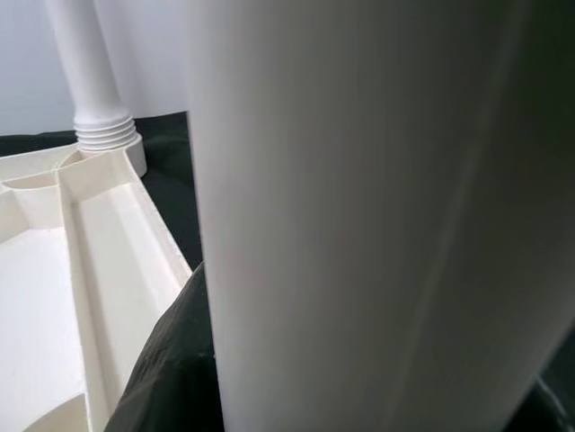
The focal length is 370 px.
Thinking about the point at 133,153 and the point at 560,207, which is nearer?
the point at 560,207

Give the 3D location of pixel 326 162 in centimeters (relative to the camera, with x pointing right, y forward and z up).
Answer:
(0.5, 4.9, 0.6)

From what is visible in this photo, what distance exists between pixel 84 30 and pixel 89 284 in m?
0.26

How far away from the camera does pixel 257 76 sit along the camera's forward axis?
4.8 cm

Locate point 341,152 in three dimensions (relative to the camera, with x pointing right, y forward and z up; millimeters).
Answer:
(7, 48, 8)

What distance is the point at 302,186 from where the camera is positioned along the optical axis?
50 mm

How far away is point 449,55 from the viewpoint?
0.135ft

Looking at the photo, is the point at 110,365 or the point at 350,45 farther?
the point at 110,365

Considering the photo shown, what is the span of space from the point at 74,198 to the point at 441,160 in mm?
403

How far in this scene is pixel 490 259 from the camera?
5.2 cm

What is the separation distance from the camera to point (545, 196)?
47 mm

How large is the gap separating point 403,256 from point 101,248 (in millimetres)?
322

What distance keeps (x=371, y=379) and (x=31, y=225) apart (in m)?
0.38

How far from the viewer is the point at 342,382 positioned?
0.06 metres

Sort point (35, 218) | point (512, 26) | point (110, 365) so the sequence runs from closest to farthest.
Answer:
point (512, 26)
point (110, 365)
point (35, 218)

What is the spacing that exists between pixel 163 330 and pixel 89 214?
34.2cm

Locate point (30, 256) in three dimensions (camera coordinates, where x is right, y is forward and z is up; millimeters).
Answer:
(-224, 314, -39)

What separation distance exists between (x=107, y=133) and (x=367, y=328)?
0.41 meters

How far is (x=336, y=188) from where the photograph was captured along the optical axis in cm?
4.9

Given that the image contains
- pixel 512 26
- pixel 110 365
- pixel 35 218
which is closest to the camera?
pixel 512 26

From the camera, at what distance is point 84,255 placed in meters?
0.31

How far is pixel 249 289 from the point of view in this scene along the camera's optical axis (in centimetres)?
6.1
